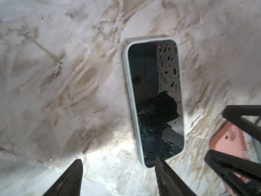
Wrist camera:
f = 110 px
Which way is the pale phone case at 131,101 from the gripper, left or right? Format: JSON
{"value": "right"}
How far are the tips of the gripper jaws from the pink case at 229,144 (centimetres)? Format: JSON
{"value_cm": 25.0}
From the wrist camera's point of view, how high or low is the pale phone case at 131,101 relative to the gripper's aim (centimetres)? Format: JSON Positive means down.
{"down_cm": -2.9}
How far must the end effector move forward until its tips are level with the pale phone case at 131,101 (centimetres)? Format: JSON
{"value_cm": 5.7}
